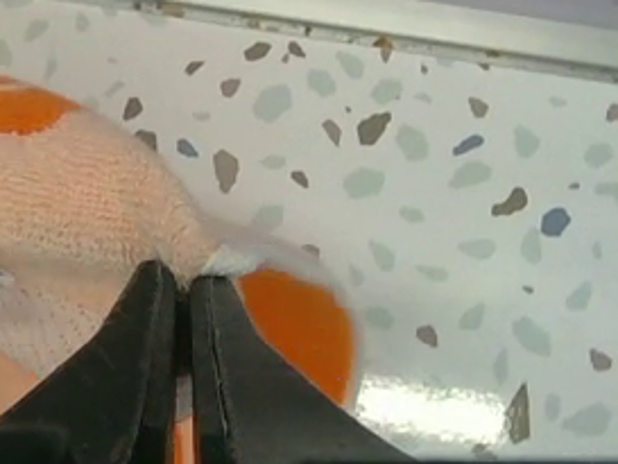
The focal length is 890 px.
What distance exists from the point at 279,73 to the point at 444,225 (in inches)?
4.26

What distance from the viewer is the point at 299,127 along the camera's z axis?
43.5cm

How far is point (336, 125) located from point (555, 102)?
0.109 metres

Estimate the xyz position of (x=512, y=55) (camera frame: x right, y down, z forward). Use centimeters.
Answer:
(10.1, -8.9, 45.9)

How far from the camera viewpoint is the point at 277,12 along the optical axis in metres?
0.449

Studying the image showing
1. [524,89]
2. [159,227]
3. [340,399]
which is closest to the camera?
[159,227]

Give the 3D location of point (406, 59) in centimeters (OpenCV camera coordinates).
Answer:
(4.7, -8.6, 44.8)

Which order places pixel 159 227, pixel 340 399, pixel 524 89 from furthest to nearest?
pixel 524 89, pixel 340 399, pixel 159 227

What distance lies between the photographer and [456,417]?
420mm

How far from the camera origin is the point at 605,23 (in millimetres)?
465

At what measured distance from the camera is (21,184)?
0.480 feet

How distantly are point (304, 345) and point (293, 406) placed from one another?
32.6 cm

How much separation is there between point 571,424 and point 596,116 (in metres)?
0.148

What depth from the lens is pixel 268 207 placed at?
427mm

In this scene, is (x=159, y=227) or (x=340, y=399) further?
(x=340, y=399)

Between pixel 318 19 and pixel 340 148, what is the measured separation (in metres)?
0.069

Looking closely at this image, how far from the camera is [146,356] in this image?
99 millimetres

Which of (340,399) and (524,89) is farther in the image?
(524,89)

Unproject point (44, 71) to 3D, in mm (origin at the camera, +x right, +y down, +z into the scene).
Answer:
(-131, -80, 426)

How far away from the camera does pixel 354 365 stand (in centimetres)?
41.8

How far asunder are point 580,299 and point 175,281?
13.22 inches

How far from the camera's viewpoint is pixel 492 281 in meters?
0.433
